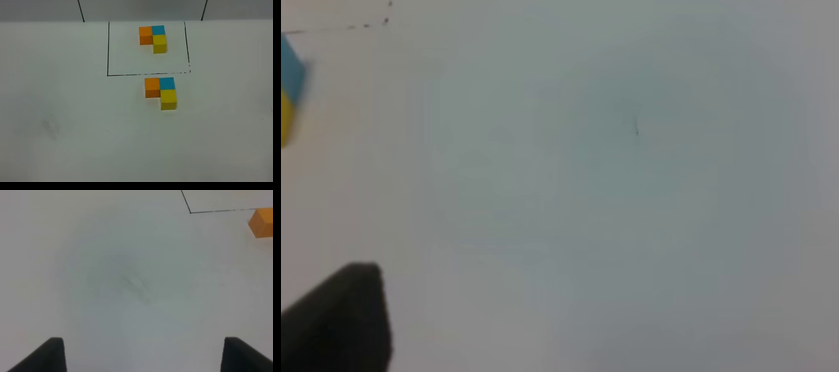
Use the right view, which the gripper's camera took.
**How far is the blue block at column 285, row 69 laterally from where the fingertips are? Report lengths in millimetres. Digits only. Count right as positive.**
-214

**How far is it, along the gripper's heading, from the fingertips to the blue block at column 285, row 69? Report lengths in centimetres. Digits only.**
34.3

